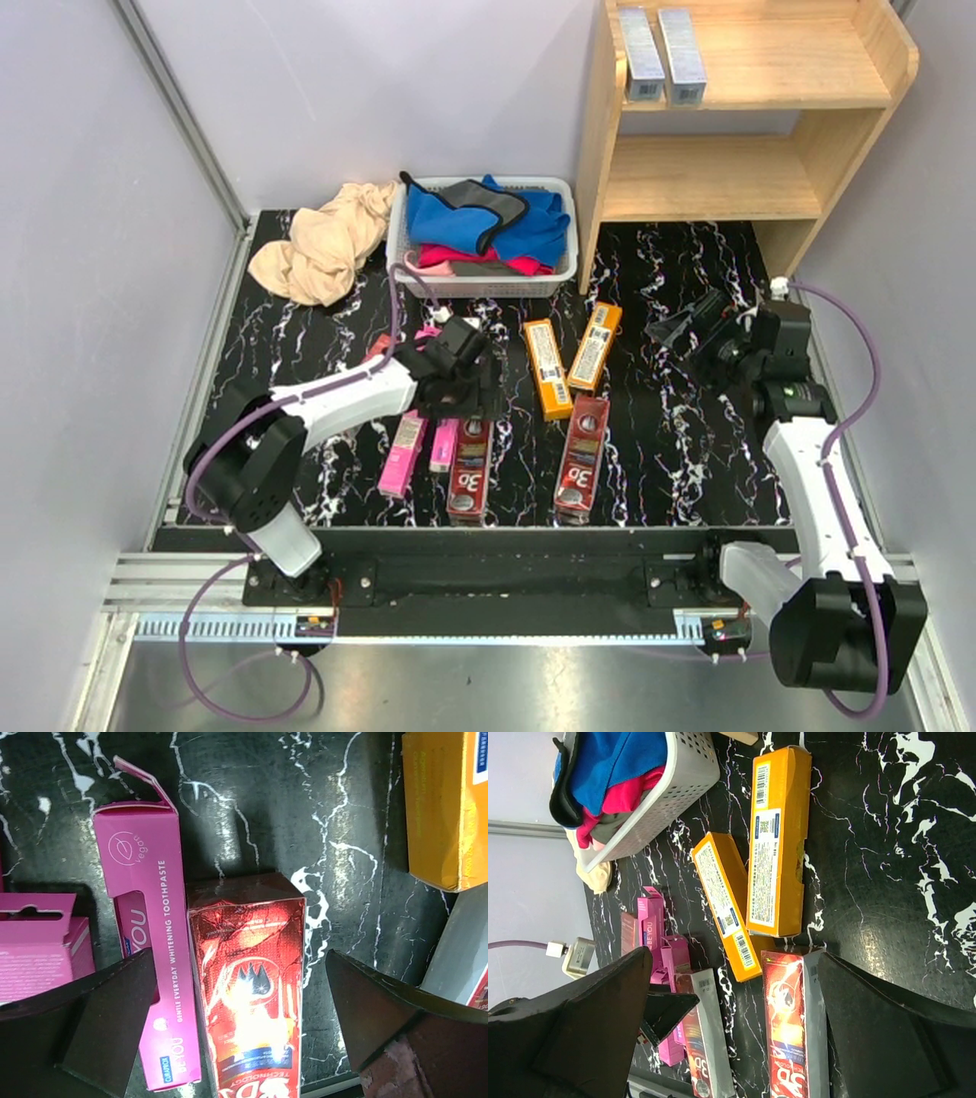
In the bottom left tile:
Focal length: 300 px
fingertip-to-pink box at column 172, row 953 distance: 34 mm
